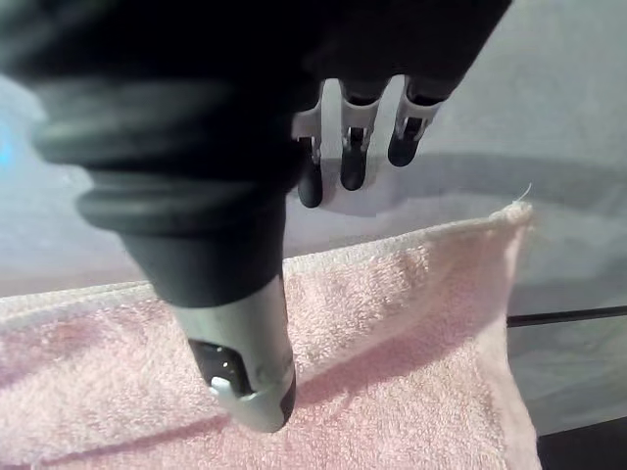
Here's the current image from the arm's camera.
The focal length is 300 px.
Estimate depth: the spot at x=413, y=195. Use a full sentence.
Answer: The camera sees the spot at x=413, y=195 at a depth of 14.1 cm.
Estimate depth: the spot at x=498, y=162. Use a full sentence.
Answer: The camera sees the spot at x=498, y=162 at a depth of 14.1 cm.
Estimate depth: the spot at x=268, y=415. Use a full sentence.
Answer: The camera sees the spot at x=268, y=415 at a depth of 7.3 cm.
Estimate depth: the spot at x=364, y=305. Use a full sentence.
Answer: The camera sees the spot at x=364, y=305 at a depth of 16.9 cm.
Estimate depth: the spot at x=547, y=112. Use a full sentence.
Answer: The camera sees the spot at x=547, y=112 at a depth of 13.3 cm.
